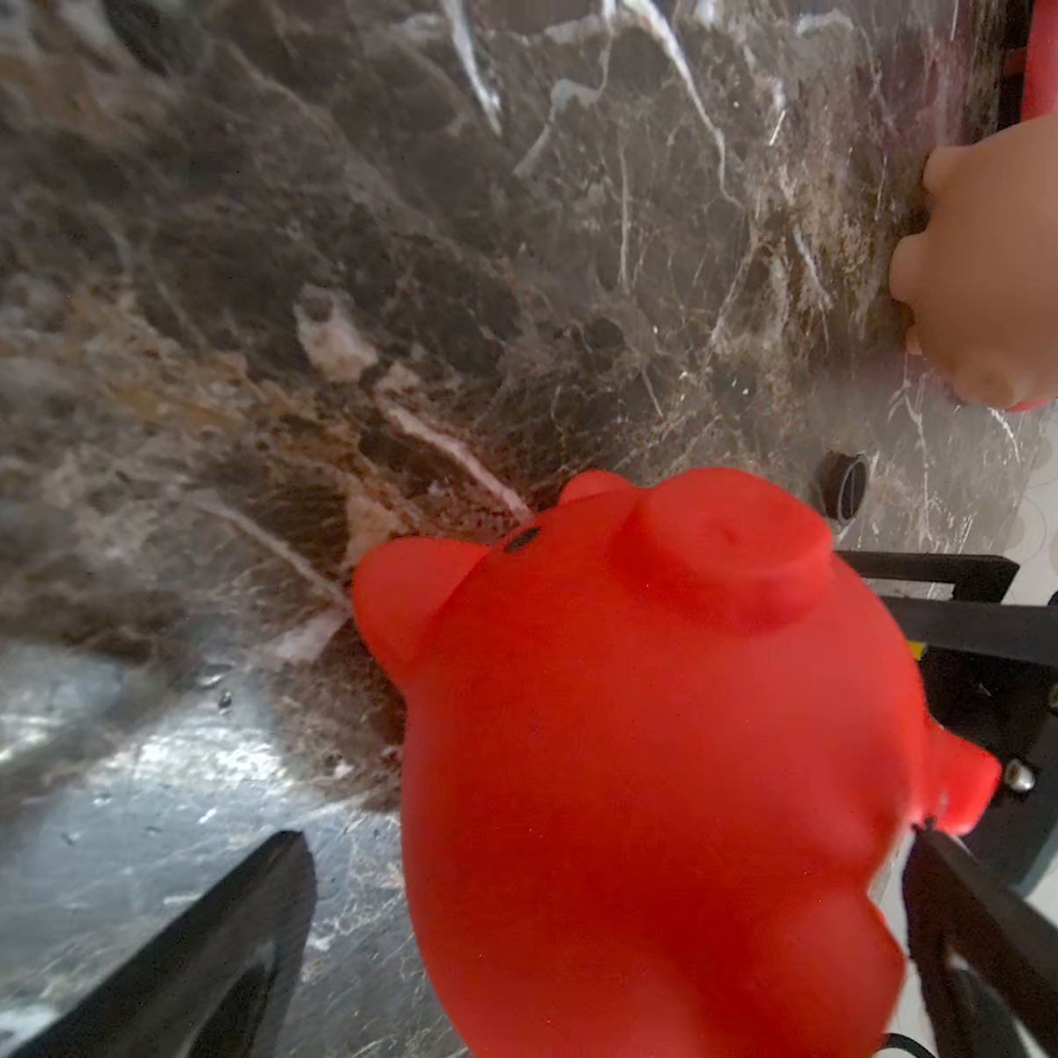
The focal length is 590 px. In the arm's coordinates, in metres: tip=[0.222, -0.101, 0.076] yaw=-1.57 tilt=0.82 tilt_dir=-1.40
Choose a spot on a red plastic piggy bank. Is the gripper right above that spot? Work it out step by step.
Red plastic piggy bank: at (680, 751)
Going straight down, the gripper lands at: (392, 686)
Gap right in the picture ≈ 0.005 m
Gap up in the picture ≈ 0.023 m (as if seen from straight overhead; perspective puts the point's pixel below the landing spot)
Picture right, in the arm's axes = (cos(yaw), sin(yaw)) = (cos(-1.57), sin(-1.57)) = (0.001, -1.000)
Picture up, in the arm's axes = (-sin(yaw), cos(yaw)) = (1.000, 0.001)
Move = gap right × picture right + gap up × picture up = 0.005 × (0.001, -1.000) + 0.023 × (1.000, 0.001) = (0.023, -0.005) m
Goal = tip + move = (0.222, -0.101) + (0.023, -0.005) = (0.245, -0.106) m
Length of the move = √(0.023² + (-0.005)²) = 0.024 m
Lined up (within 0.02 m)? 0.024 ≥ 0.02, so no
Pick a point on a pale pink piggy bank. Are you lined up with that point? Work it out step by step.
Pale pink piggy bank: at (1050, 258)
Going straight down, the gripper lands at: (392, 686)
Gap right in the picture ≈ 0.261 m
Gap up in the picture ≈ 0.094 m
Picture right, in the arm's axes = (cos(yaw), sin(yaw)) = (cos(-1.57), sin(-1.57)) = (0.001, -1.000)
Picture up, in the arm's axes = (-sin(yaw), cos(yaw)) = (1.000, 0.001)
Move = gap right × picture right + gap up × picture up = 0.261 × (0.001, -1.000) + 0.094 × (1.000, 0.001) = (0.094, -0.261) m
Goal = tip + move = (0.222, -0.101) + (0.094, -0.261) = (0.316, -0.362) m
Length of the move = √(0.094² + (-0.261)²) = 0.277 m
Lined up (within 0.02 m)? 0.277 ≥ 0.02, so no
